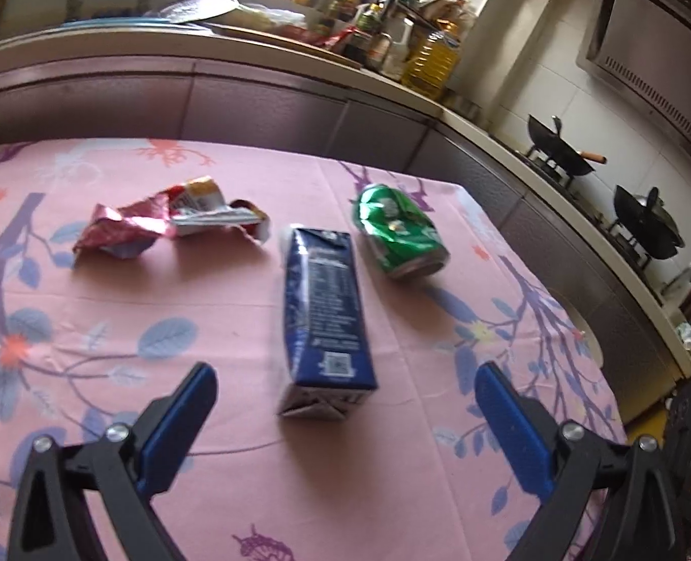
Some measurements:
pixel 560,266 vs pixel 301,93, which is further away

Pixel 560,266

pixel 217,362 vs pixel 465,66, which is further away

Pixel 465,66

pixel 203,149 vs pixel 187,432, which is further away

Pixel 203,149

